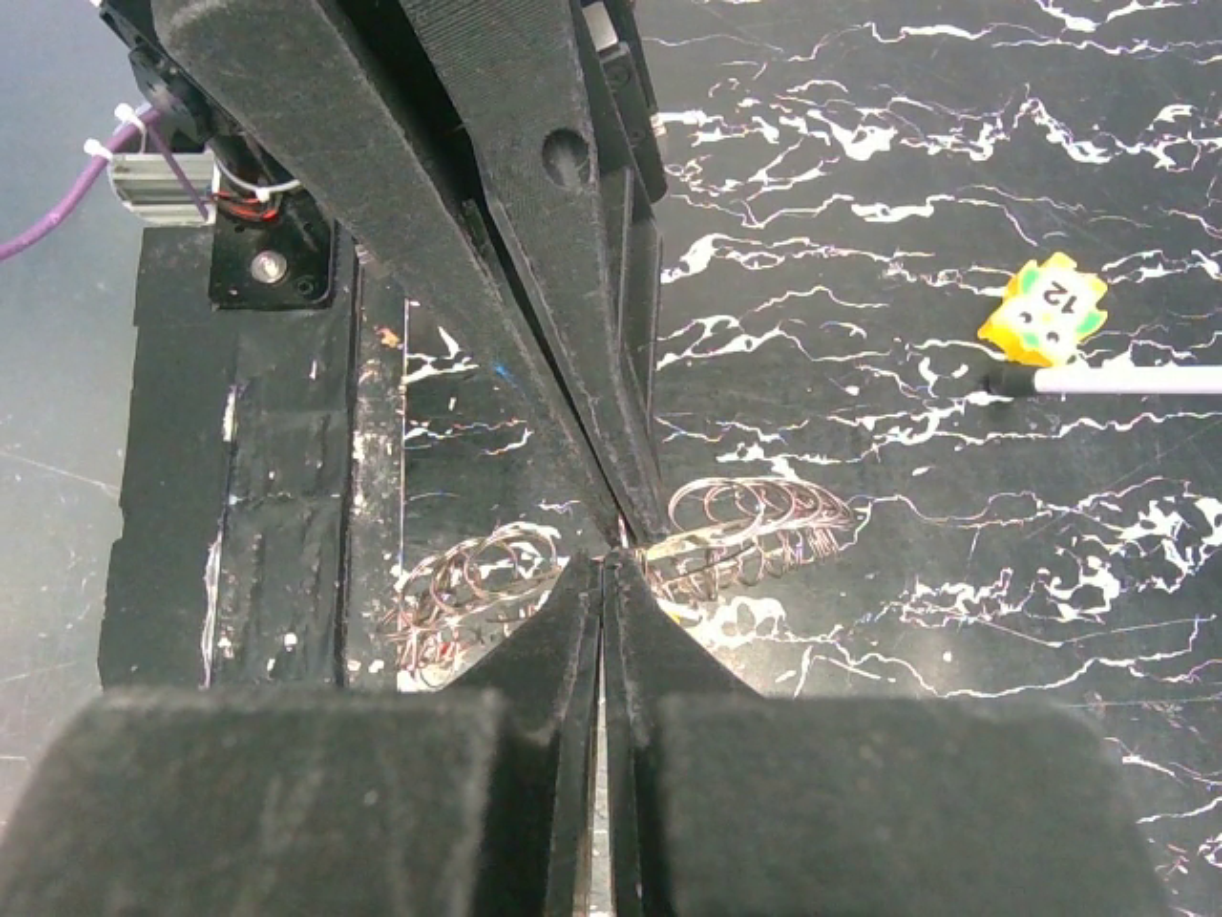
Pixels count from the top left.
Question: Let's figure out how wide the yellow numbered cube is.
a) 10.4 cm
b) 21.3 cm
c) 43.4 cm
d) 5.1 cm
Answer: d

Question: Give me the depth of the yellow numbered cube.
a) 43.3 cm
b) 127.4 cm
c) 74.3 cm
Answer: a

